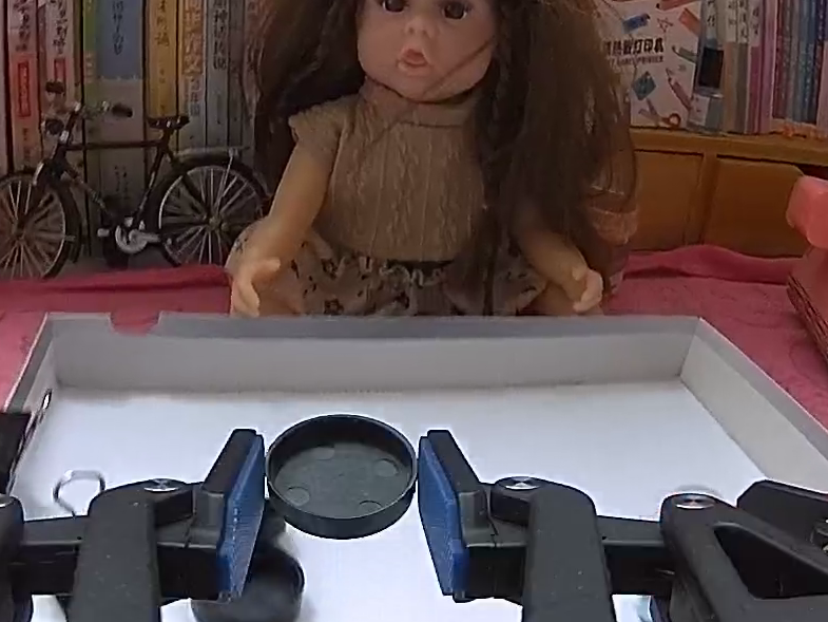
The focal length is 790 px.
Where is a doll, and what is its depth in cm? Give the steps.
Pixel: (442, 135)
Edges: (256, 101), (623, 101)
Apparent size = 623 − 256 = 367 px
Real size ≈ 18.8 cm
Depth = focal length × real size ÷ apparent size = 790 × 18.8 ÷ 367 = 40.5 cm
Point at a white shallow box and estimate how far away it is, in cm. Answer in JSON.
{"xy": [635, 412], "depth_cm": 33.5}
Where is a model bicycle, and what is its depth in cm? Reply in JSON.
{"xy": [201, 198], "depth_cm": 44.3}
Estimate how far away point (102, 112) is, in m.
0.438
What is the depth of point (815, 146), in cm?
53.4
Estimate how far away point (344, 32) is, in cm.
36.4
